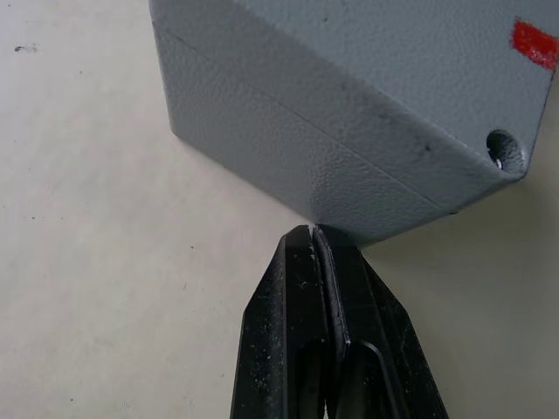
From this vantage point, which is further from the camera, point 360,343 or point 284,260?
point 284,260

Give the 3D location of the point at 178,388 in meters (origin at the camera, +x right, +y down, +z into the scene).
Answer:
(-0.026, 0.046, 0.087)

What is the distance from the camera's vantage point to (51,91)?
104mm

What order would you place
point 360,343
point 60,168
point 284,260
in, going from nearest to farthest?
point 360,343, point 284,260, point 60,168

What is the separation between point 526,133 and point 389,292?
0.038m

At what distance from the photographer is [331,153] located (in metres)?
0.066

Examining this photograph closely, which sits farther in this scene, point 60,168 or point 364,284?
point 60,168

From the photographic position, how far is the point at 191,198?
102 mm

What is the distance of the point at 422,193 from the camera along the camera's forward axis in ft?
0.207

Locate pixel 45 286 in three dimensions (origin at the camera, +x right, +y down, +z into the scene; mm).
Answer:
(-61, 20, 88)

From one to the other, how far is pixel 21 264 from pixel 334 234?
82 millimetres

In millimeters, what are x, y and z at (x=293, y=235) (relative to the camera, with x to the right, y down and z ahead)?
(3, 7, 88)

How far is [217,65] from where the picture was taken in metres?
0.061

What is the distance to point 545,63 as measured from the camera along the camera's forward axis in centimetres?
6.4

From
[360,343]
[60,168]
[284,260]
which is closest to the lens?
[360,343]

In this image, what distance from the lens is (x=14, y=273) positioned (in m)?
0.087

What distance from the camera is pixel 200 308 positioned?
9.3 cm

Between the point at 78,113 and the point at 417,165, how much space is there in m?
0.098

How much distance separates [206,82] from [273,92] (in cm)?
1.5

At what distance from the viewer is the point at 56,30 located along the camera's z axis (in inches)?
4.33

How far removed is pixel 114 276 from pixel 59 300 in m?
0.014

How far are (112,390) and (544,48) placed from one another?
0.400 feet
